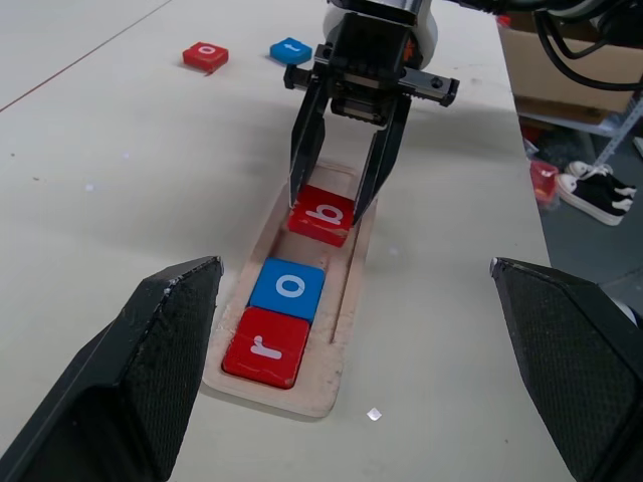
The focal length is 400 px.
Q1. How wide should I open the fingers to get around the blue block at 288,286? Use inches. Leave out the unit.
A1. 1.1

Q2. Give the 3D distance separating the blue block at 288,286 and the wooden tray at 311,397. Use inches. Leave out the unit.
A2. 2.0

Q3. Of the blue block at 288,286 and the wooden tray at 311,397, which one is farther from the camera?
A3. blue block

